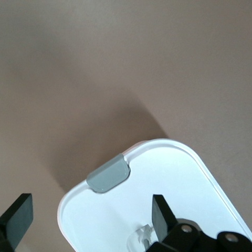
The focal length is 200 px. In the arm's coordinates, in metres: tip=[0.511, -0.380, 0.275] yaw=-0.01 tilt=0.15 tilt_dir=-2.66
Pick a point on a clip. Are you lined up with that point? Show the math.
Clip: pixel (108, 173)
Where the gripper would land: (117, 137)
Offset right in the image ~ -0.001 m
Offset up in the image ~ -0.020 m
Image right, in the arm's axes = (cos(yaw), sin(yaw)) = (cos(-0.01), sin(-0.01)) = (1.000, -0.010)
Image up, in the arm's axes = (-sin(yaw), cos(yaw)) = (0.010, 1.000)
Move = offset right * image right + offset up * image up = -0.001 * (1.000, -0.010) + (-0.020) * (0.010, 1.000) = (-0.001, -0.020) m
Target = tip + move = (0.511, -0.380) + (-0.001, -0.020) = (0.510, -0.400) m
Distance to move = sqrt((-0.001)**2 + (-0.020)**2) = 0.02002 m
Lined up (within 0.02 m)? 0.02002 >= 0.02, so no
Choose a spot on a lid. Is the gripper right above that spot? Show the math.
Lid: pixel (172, 179)
Where the gripper would land: (117, 137)
Offset right in the image ~ 0.087 m
Offset up in the image ~ -0.029 m
Image right, in the arm's axes = (cos(yaw), sin(yaw)) = (cos(-0.01), sin(-0.01)) = (1.000, -0.010)
Image up, in the arm's axes = (-sin(yaw), cos(yaw)) = (0.010, 1.000)
Move = offset right * image right + offset up * image up = 0.087 * (1.000, -0.010) + (-0.029) * (0.010, 1.000) = (0.087, -0.030) m
Target = tip + move = (0.511, -0.380) + (0.087, -0.030) = (0.598, -0.410) m
Distance to move = sqrt(0.087**2 + (-0.030)**2) = 0.092 m
Lined up (within 0.02 m)? 0.092 >= 0.02, so no
